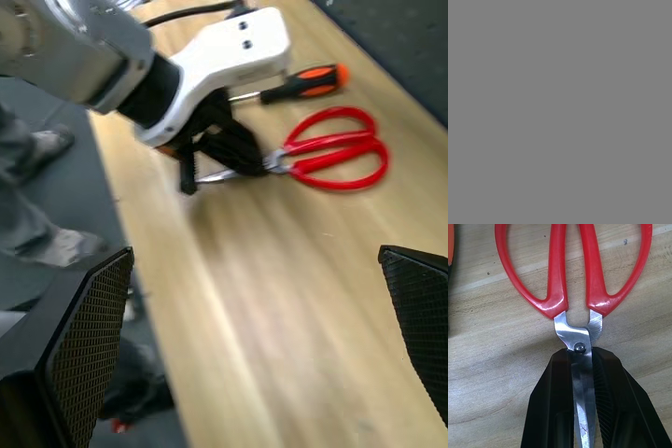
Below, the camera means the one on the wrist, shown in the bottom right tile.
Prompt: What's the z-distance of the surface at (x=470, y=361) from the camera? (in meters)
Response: 0.107 m.

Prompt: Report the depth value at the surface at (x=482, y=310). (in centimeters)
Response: 10.8 cm.

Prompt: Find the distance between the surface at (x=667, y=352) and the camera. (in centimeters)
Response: 10.4 cm.

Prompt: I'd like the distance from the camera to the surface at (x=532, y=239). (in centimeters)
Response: 10.8 cm.

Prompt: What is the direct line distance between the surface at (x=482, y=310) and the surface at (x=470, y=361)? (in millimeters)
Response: 30 mm.

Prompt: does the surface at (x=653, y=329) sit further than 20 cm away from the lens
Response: No.

